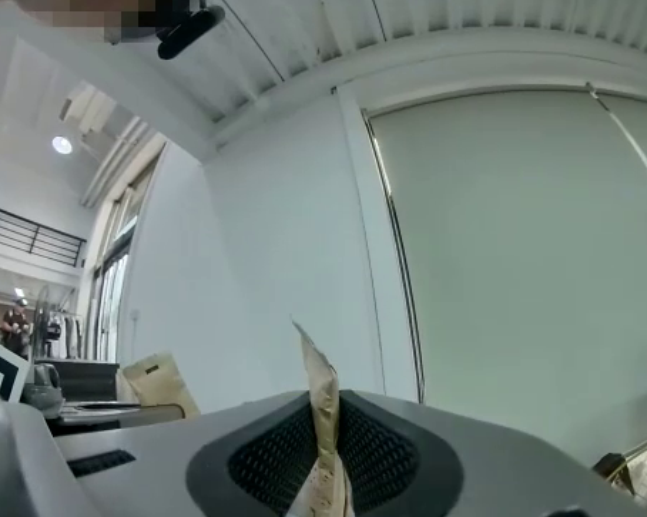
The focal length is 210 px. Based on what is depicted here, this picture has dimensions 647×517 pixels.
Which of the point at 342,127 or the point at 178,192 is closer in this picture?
the point at 342,127

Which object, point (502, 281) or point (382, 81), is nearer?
point (502, 281)

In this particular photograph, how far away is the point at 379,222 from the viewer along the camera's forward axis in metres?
0.779

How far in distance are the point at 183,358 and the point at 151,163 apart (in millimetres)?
4226

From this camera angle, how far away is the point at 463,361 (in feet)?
2.139

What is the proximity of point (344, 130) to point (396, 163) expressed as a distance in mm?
327

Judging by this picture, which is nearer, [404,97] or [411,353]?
[411,353]

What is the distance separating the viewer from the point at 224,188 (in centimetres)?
134.1

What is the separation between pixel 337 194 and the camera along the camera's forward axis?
0.944 metres

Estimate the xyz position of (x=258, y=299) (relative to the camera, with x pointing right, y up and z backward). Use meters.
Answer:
(-0.294, -0.183, -0.940)

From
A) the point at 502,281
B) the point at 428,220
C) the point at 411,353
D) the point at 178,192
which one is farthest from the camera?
the point at 178,192

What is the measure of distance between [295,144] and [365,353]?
3.762ft

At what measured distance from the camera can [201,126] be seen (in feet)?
4.511

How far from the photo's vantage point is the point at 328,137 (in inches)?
43.02

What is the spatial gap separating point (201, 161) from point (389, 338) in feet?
6.099

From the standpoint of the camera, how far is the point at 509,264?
0.689 m

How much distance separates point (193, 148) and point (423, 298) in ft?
6.022

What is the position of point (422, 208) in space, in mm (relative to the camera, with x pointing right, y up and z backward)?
(451, 236, -927)

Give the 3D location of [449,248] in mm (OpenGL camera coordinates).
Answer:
(525, 50, -818)

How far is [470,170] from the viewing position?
0.882 meters

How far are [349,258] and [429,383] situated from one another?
574 millimetres

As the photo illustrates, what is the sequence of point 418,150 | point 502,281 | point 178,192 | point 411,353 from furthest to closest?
1. point 178,192
2. point 418,150
3. point 502,281
4. point 411,353

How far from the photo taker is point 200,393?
0.929 m
